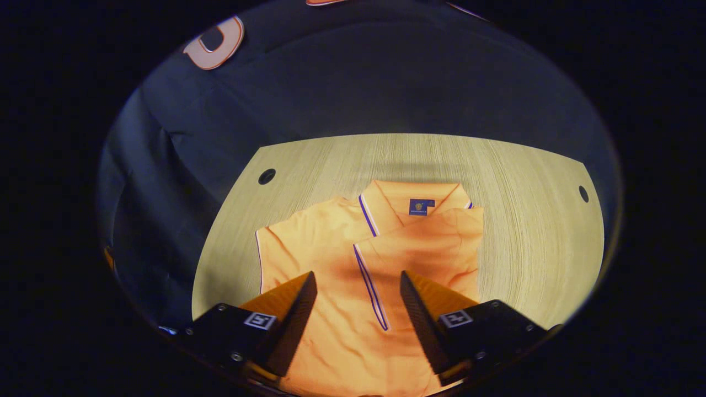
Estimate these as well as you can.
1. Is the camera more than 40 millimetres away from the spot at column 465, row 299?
Yes.
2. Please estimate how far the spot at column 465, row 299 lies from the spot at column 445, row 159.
~308 millimetres.
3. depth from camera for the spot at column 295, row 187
~366 millimetres.
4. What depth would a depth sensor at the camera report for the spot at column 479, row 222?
~222 millimetres.
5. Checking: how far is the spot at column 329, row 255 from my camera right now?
~254 millimetres.
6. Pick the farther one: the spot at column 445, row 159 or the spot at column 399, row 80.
The spot at column 445, row 159.
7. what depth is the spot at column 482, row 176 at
~267 millimetres.
